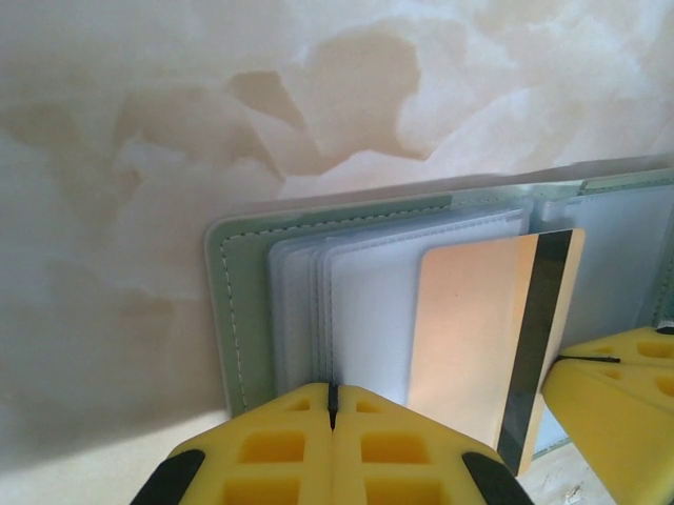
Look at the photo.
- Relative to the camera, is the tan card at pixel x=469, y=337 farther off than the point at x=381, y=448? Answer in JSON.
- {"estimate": true}
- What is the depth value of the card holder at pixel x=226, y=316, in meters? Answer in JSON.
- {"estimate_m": 0.088}
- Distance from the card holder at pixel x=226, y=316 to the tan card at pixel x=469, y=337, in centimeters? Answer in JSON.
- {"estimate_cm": 6.2}
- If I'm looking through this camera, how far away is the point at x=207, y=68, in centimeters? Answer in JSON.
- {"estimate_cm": 7.2}
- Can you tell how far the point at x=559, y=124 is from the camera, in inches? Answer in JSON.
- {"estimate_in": 4.3}
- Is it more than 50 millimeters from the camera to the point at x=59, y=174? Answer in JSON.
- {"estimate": true}
